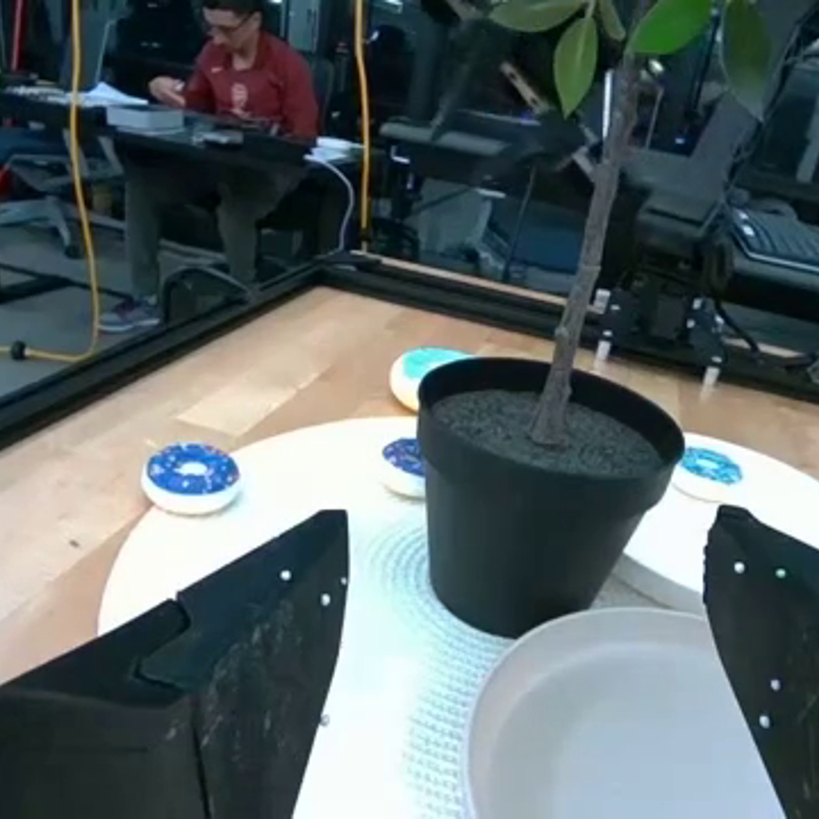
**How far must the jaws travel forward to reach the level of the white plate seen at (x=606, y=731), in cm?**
13.9cm.

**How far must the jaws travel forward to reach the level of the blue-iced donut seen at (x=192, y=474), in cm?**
25.8cm.

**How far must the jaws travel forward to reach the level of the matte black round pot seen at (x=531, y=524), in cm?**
17.2cm.

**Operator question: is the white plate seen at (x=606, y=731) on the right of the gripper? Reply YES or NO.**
YES.

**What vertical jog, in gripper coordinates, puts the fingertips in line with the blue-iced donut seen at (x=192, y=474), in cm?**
10.5cm down.

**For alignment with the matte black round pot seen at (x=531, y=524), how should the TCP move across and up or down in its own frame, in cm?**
1.7cm to the right and 8.8cm down.

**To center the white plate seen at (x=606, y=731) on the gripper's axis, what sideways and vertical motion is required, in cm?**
4.7cm to the right and 16.5cm down.

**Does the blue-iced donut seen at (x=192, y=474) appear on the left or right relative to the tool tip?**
Left.

